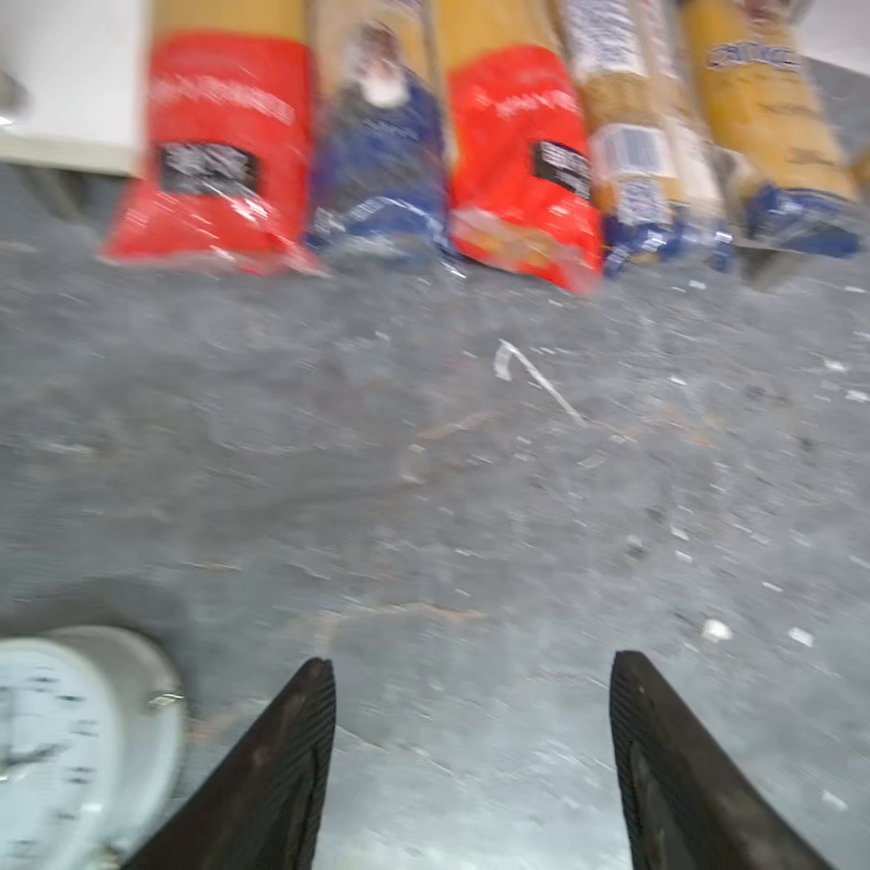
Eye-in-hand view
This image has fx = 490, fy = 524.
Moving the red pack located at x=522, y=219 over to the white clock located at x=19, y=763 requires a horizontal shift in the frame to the left.
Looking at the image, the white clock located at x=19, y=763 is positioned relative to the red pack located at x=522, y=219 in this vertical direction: down.
